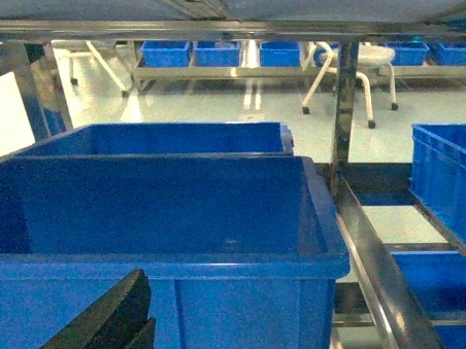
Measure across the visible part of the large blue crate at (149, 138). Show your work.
Real size: about 48.4 cm
Edges: (46, 139), (292, 137)
Size in the image = sqrt((292 - 46)^2 + (139 - 137)^2) = 246 px
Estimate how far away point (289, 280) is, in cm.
33.0
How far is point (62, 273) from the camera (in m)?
0.313
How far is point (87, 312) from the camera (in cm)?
8.2
